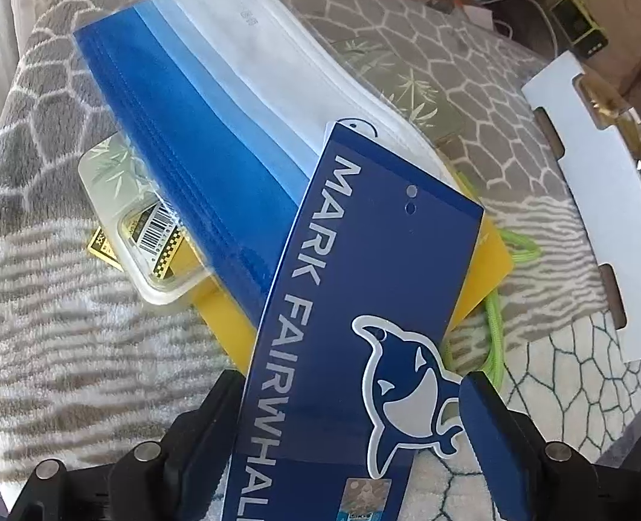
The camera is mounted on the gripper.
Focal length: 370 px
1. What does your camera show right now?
My gripper is around a dark blue tag-like item with a cartoon whale on it, above a pile of things on a patterned blanket.
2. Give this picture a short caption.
Gripper over a blue whale tag
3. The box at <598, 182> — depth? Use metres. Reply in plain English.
In camera coordinates, the box at <598, 182> has a depth of 0.220 metres.
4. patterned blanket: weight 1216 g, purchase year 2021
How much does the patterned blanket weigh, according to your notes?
The patterned blanket weighs 1216 g.
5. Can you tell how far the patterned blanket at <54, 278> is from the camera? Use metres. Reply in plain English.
The patterned blanket at <54, 278> appears at a camera distance of 0.106 metres.
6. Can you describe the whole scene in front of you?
A dark blue flat item with white lettering and a cartoon whale sits between my two black gripper fingers. Beneath it are a blue-and-white striped packet, something yellow and a clear plastic container, all on a grey and white patterned blanket. A white box-like object with cut-outs is at the right, with a bright green cord near the middle.
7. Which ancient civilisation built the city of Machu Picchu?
The Inca
